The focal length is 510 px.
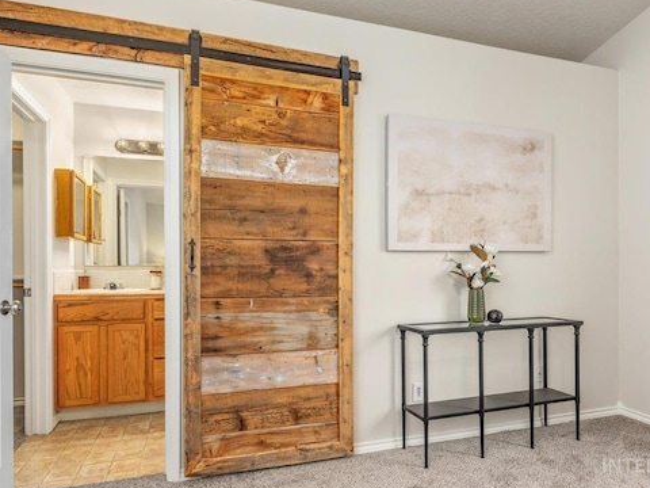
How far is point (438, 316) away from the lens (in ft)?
10.3

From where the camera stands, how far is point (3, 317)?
87.1 inches

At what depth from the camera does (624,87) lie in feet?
12.0

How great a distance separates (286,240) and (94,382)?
194 cm

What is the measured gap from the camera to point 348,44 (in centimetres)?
303

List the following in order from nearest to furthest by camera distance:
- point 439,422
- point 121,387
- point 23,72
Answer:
point 23,72, point 439,422, point 121,387

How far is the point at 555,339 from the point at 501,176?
47.3 inches

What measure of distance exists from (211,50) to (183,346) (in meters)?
1.55

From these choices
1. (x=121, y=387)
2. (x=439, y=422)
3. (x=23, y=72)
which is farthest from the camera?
(x=121, y=387)

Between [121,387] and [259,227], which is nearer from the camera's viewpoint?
[259,227]

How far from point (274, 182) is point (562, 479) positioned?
2.15 meters

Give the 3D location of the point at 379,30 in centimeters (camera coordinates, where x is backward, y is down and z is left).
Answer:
(-308, -129, -33)

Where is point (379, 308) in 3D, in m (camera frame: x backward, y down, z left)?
(-3.02, 0.39, -0.33)

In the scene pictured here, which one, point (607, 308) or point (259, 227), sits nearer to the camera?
point (259, 227)

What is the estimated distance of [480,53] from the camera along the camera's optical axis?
3.32 meters

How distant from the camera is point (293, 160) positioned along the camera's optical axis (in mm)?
2844

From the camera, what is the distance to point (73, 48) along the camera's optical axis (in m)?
2.50

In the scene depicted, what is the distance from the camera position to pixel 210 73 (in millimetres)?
2692

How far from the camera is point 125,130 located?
456 cm

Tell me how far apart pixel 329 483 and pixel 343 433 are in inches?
14.2

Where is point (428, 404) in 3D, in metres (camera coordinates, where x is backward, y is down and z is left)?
(-2.95, 0.95, -0.61)

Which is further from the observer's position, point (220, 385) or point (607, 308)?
point (607, 308)

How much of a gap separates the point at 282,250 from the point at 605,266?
2442 millimetres
